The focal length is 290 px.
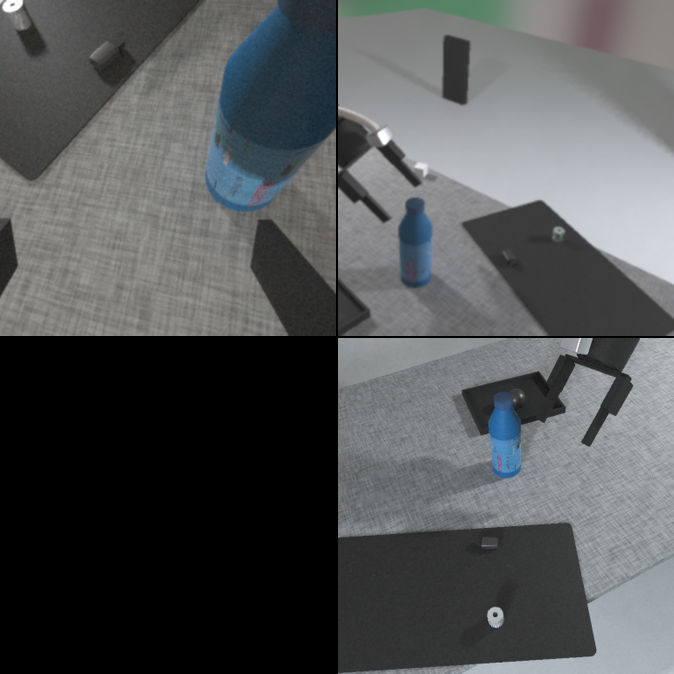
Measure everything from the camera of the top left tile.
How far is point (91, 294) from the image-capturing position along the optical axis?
0.201 meters

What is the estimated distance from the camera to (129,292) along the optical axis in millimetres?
202

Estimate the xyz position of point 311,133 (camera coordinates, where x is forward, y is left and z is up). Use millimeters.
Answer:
(125, -57, 14)

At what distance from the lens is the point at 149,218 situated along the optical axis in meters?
0.224

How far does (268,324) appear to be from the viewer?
19.3 cm

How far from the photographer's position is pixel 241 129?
13.7 centimetres

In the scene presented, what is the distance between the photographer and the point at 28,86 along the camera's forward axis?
0.923 ft

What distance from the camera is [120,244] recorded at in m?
0.216

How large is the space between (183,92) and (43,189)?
0.151m

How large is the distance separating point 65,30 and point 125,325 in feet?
0.970

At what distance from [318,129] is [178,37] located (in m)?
0.219

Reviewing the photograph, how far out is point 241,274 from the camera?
0.206 metres

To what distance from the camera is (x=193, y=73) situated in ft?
0.923

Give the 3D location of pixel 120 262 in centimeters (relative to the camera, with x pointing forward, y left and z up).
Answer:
(21.0, 3.5, -6.9)

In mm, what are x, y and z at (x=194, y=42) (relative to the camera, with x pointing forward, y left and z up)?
(298, -26, 126)
